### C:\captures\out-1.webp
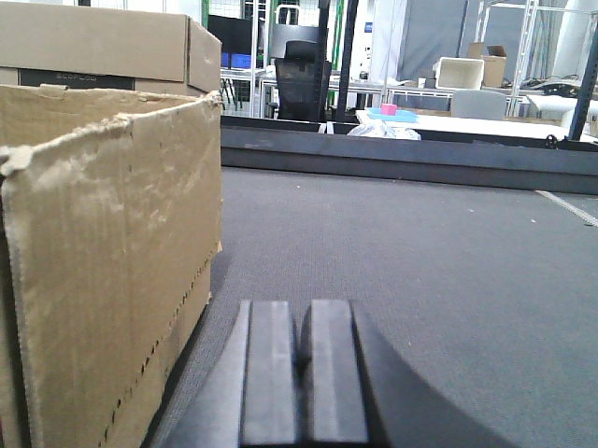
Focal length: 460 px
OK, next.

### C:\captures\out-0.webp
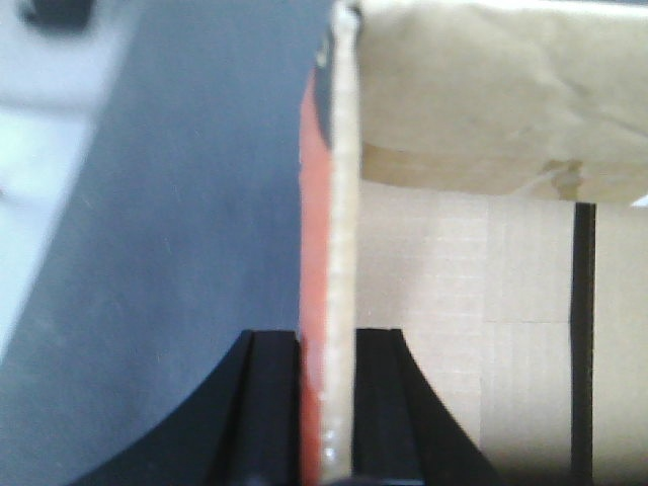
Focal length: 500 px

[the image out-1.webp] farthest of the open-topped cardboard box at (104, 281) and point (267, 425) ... the open-topped cardboard box at (104, 281)
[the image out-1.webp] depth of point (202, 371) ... 14.7 inches
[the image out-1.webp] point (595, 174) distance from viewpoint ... 40.3 inches
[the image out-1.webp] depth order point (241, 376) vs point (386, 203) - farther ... point (386, 203)
